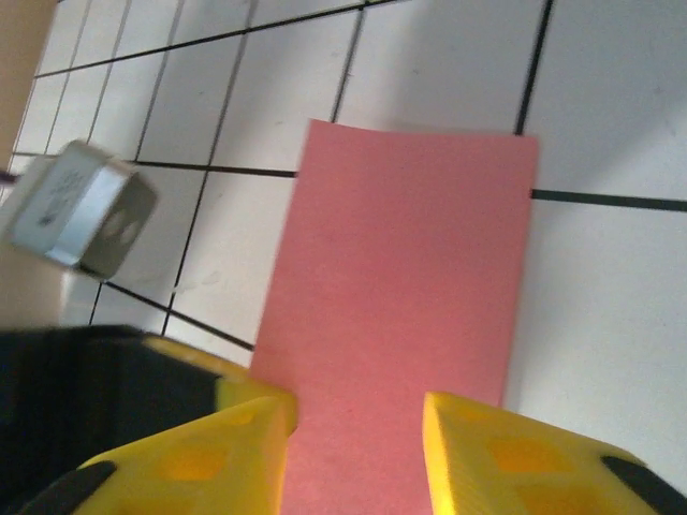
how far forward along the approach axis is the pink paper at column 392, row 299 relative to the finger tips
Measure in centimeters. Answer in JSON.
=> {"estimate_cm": 9}
